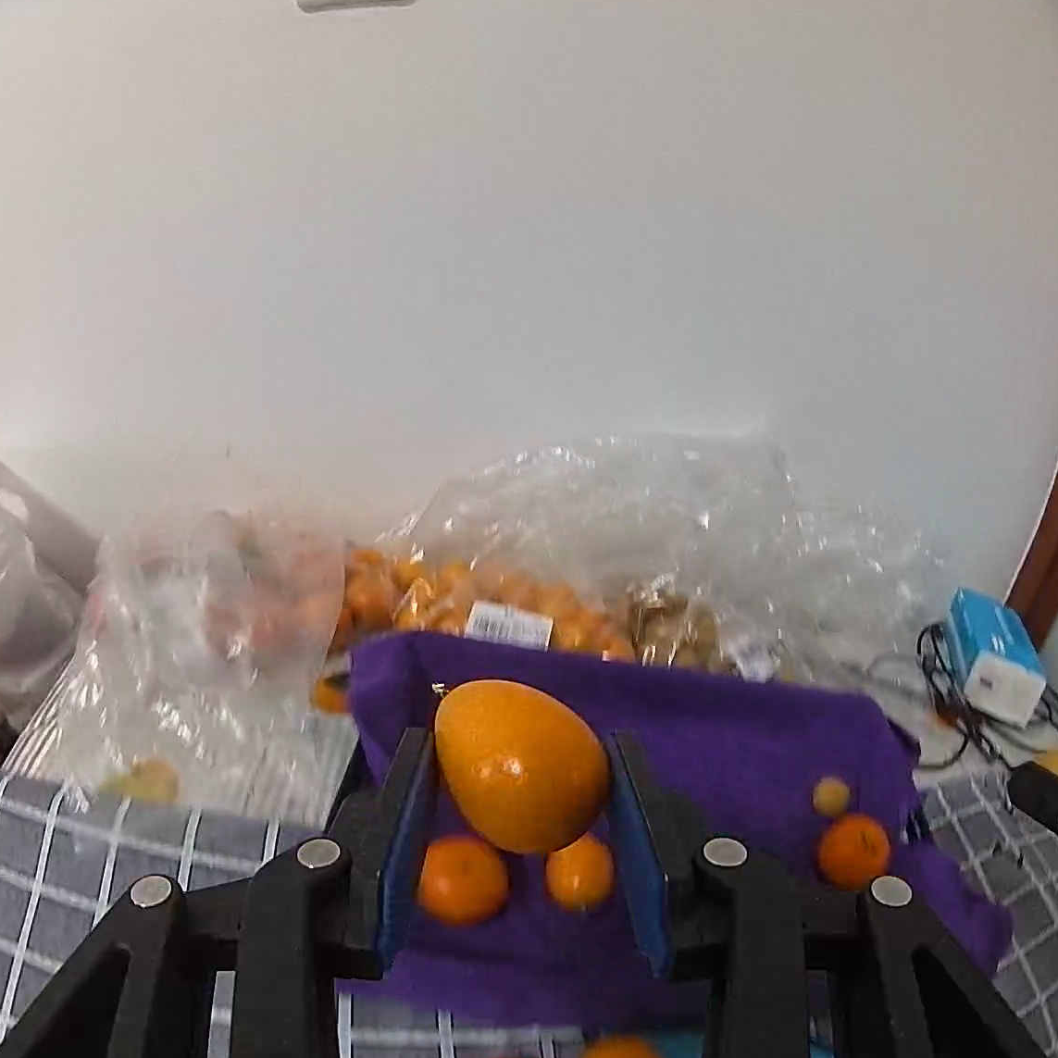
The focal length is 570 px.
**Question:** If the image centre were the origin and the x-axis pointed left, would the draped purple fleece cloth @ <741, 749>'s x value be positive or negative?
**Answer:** negative

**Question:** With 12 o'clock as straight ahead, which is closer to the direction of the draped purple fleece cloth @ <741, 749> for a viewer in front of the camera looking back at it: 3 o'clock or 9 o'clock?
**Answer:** 9 o'clock

